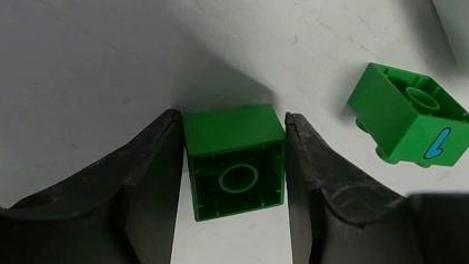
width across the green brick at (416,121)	44 mm
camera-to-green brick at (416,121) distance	137 mm
